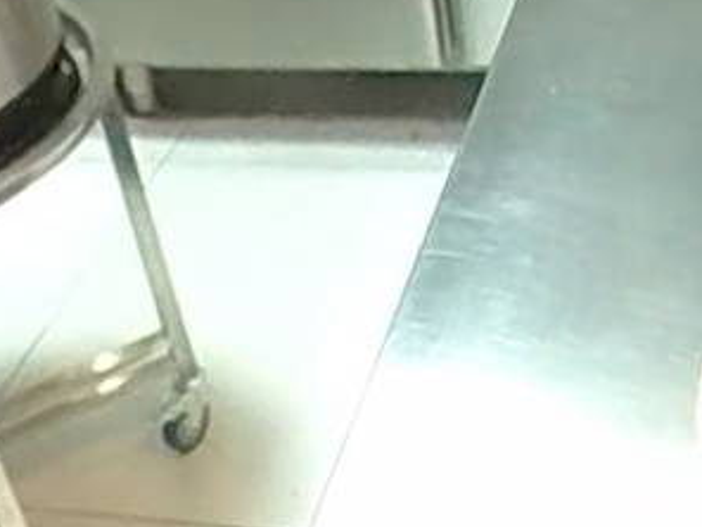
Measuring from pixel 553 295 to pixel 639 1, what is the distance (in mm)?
349

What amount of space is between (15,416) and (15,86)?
2.159 feet

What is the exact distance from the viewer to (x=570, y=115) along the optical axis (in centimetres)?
86.3

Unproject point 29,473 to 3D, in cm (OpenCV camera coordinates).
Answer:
(-42.3, 27.7, 191.8)

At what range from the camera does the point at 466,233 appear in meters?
0.782

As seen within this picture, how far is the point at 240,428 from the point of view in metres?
1.905

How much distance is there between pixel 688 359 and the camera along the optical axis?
0.662m

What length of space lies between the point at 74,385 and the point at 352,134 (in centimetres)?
78.2

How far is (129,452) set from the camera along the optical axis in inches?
75.08

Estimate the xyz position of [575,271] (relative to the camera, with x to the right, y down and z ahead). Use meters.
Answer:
(0.115, 0.004, 0.726)

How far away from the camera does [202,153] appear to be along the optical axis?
8.632ft

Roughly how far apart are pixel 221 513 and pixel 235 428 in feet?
0.398

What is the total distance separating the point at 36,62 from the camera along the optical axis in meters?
1.433

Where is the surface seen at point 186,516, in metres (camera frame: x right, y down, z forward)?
(-0.211, 0.325, 1.861)

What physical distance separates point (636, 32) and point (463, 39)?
1383 millimetres

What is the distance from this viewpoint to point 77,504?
6.235ft

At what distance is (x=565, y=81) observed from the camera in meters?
0.896
